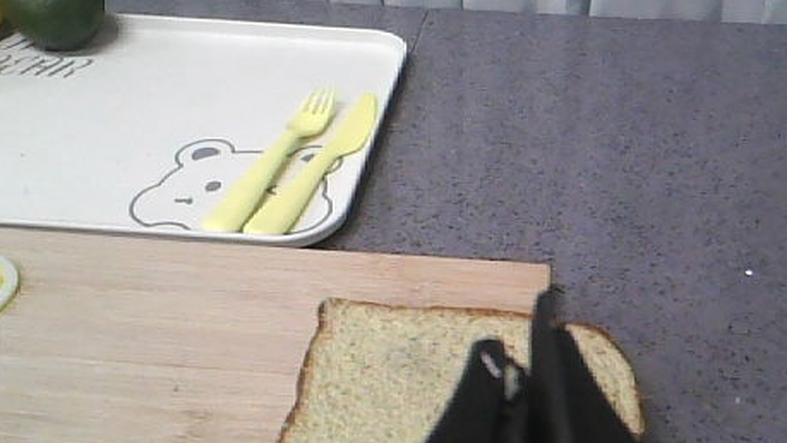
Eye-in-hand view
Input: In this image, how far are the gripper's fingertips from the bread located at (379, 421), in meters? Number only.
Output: 0.241
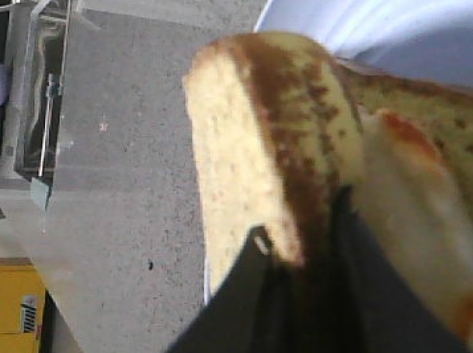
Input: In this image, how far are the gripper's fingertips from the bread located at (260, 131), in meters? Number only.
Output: 0.030
